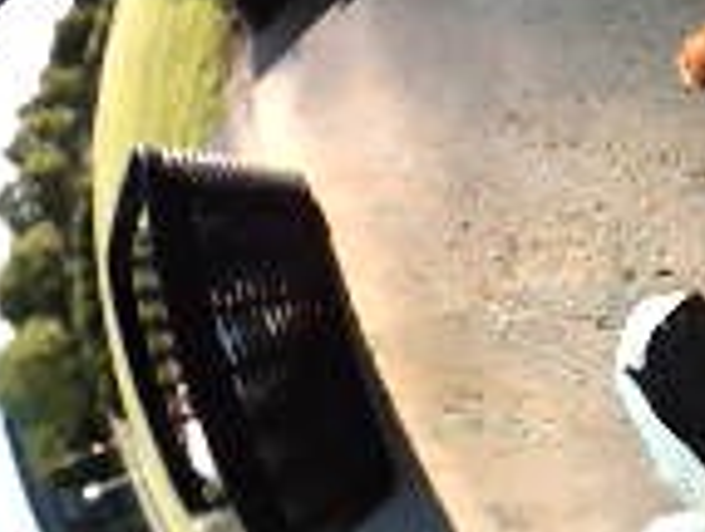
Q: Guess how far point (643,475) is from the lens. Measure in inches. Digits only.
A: 5.6
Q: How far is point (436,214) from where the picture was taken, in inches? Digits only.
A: 9.6
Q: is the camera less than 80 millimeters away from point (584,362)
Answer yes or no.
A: no
